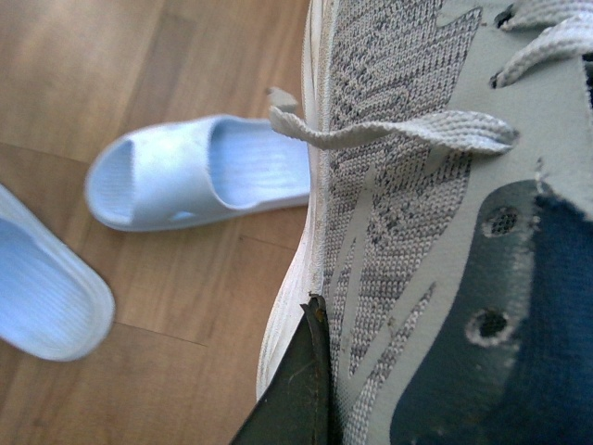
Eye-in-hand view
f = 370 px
### Pixel <119, 309> is it farther from camera than pixel <411, 87>?
[A] No [B] Yes
[B] Yes

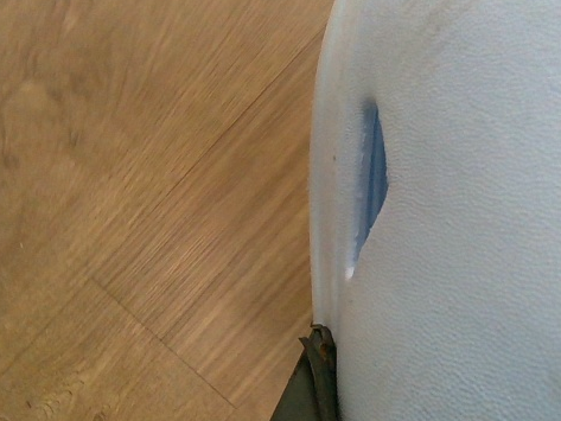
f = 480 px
### Pixel <492, 10> is it farther from camera than pixel <201, 221>?
[A] Yes [B] No
[B] No

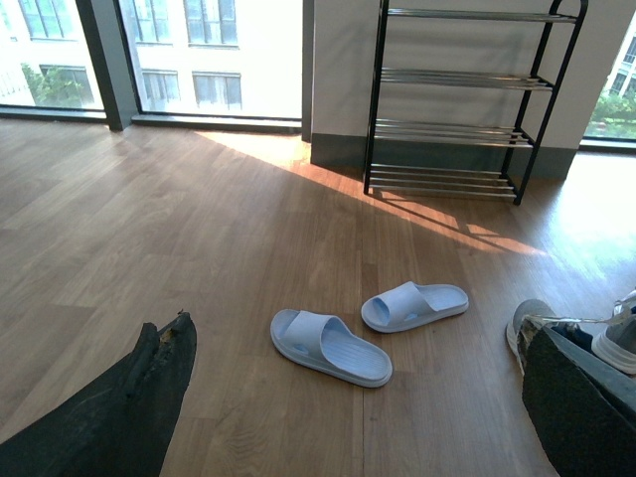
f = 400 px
### Pixel <130, 260> is it farther from camera than pixel <612, 406>?
[A] No [B] Yes
[B] Yes

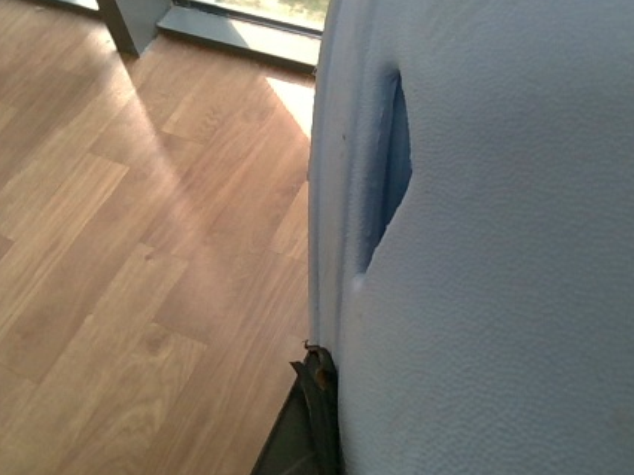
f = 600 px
### Pixel <450, 15> is it farther from camera than pixel <70, 375>?
[A] Yes [B] No
[B] No

